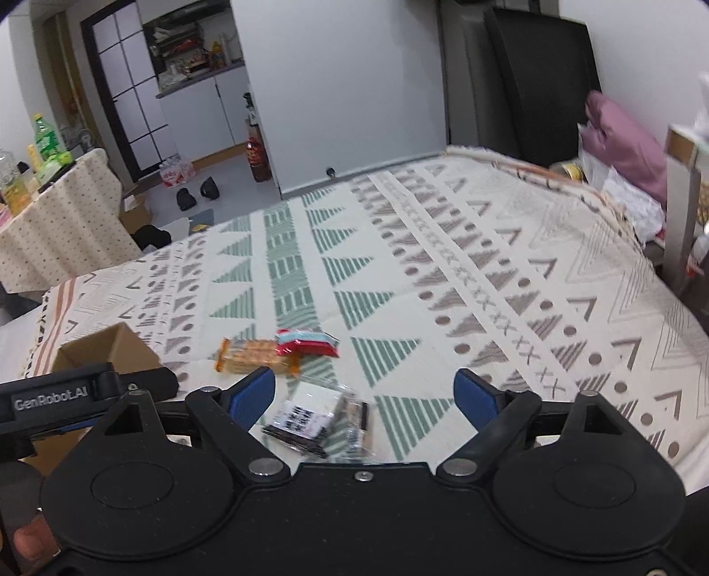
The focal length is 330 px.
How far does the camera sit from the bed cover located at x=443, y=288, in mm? 412
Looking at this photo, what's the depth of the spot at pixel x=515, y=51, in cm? 51.9
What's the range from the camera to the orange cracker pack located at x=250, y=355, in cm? 35.3
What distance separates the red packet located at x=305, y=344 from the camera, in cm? 35.2
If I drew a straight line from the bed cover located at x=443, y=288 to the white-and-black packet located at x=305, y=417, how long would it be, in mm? 232
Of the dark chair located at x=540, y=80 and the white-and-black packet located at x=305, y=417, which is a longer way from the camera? dark chair
